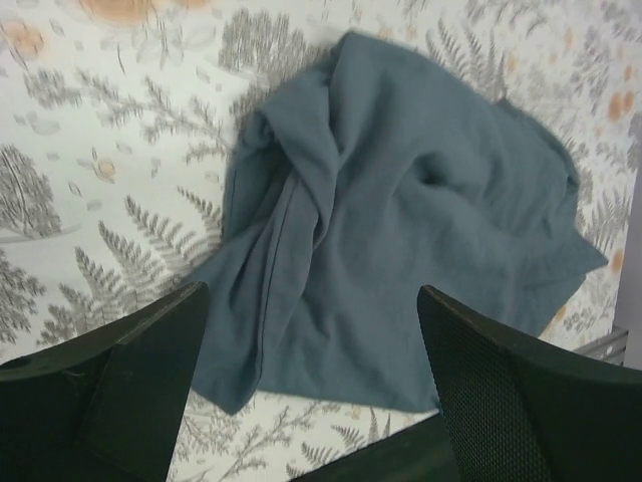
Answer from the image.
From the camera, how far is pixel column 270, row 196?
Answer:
25.2 cm from the camera.
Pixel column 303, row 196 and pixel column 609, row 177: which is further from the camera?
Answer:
pixel column 609, row 177
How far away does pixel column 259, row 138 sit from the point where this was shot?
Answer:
It's about 23.5 cm away.
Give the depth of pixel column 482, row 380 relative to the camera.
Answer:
Close to 9.1 cm.
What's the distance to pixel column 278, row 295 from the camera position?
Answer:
22.2 cm.
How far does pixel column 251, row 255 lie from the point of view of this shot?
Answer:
It's about 22.9 cm away.
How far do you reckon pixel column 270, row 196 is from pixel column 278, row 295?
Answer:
Roughly 6.7 cm.
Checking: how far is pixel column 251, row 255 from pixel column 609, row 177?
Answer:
56.9 cm or so.
